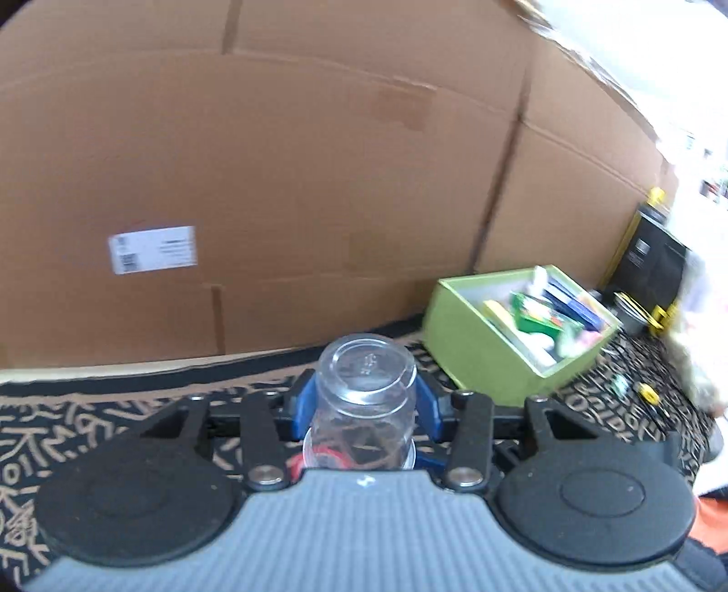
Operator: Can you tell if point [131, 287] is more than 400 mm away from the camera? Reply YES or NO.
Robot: NO
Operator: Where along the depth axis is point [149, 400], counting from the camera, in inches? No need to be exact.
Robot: 11 in
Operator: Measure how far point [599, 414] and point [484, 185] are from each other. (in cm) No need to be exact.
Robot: 34 cm
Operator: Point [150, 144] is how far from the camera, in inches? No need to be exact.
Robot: 8 in
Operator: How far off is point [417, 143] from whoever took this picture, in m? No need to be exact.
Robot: 0.32 m
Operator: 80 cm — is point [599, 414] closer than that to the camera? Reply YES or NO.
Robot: YES
